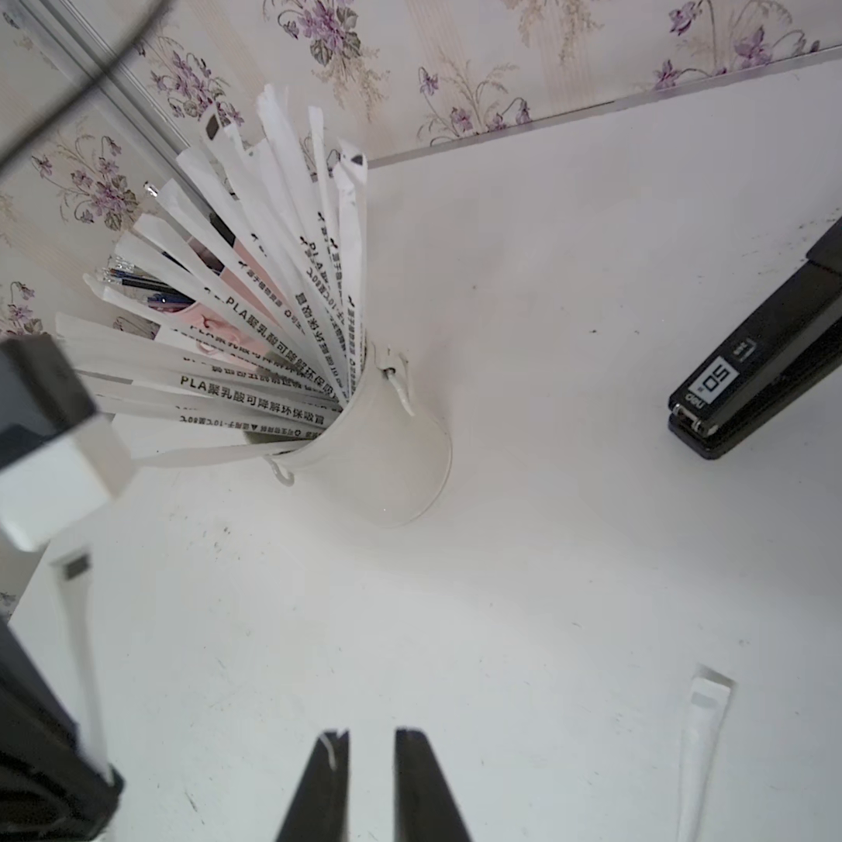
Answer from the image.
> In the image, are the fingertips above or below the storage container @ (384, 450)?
Below
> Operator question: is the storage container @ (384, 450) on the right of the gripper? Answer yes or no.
Yes
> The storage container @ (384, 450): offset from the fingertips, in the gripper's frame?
Right 0.5 inches, then down 1.6 inches, then forward 8.1 inches
